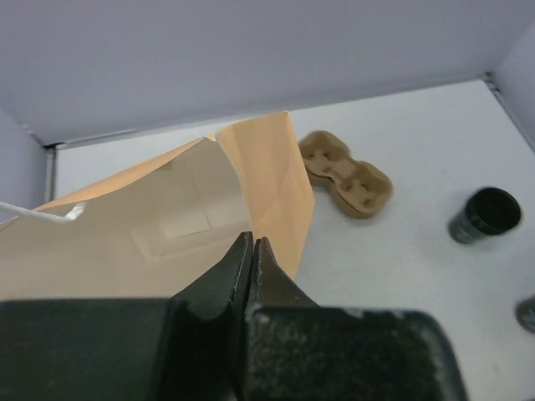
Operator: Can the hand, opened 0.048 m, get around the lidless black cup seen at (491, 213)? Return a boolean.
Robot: false
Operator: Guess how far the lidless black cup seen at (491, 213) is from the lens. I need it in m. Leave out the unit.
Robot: 0.624
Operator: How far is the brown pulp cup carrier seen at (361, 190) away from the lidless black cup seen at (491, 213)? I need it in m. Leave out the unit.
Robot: 0.246
